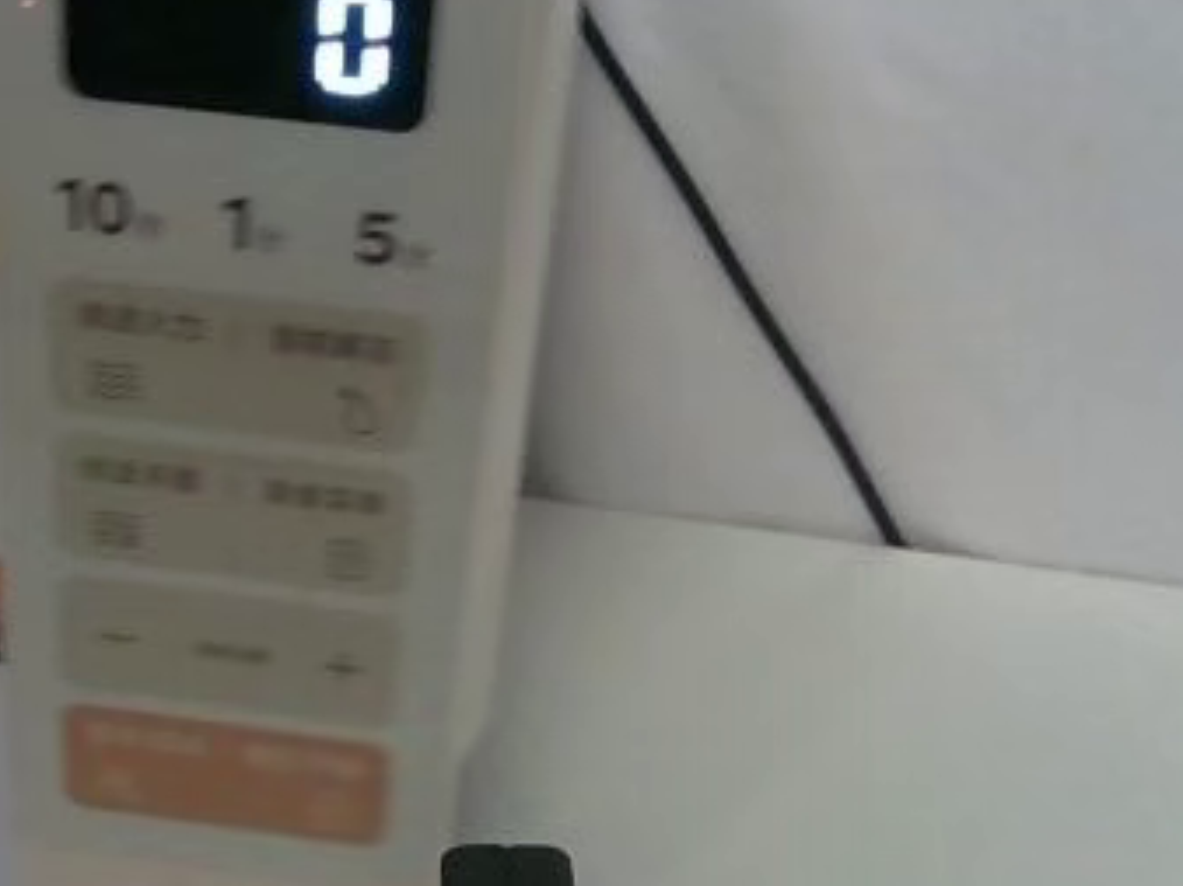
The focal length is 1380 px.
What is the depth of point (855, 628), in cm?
47.8
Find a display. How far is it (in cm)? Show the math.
Pixel: (176, 22)
Opposite edges: (65, 11), (428, 47)
Size in pixels = √((428 - 65)² + (47 - 11)²) = 365 px
True size ≈ 5.1 cm
Distance = focal length × true size / size in pixels = 1380 × 5.1 / 365 = 19.3 cm
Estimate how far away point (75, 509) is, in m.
0.225
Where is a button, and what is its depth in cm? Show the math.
Pixel: (145, 642)
Opposite edges: (64, 628), (394, 675)
Size in pixels = √((394 - 64)² + (675 - 628)²) = 333 px
True size ≈ 5.7 cm
Distance = focal length × true size / size in pixels = 1380 × 5.7 / 333 = 23.6 cm
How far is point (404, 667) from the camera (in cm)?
23.1
